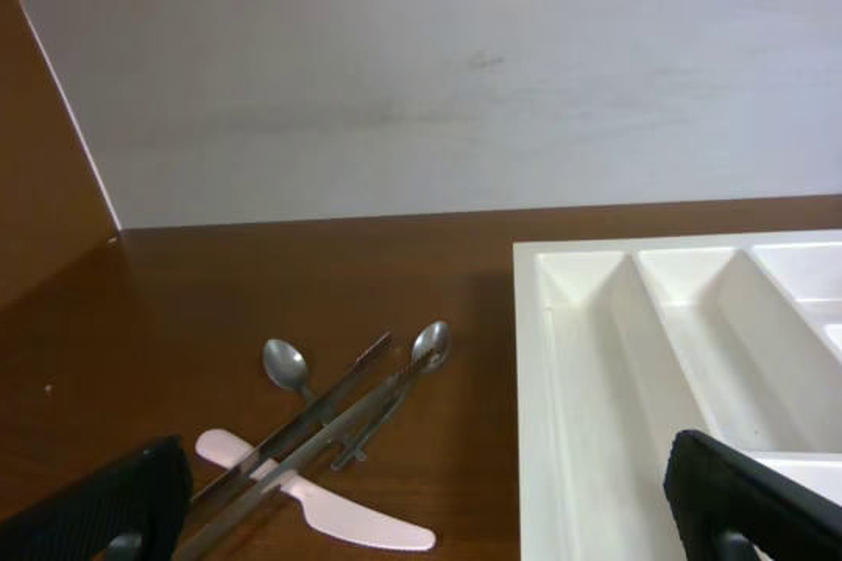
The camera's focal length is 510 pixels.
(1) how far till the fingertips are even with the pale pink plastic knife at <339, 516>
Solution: approx. 11.8 centimeters
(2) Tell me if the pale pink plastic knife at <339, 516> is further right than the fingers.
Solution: no
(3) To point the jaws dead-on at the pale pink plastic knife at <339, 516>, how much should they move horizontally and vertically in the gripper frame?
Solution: 5.0 centimeters to the left; 16.2 centimeters down
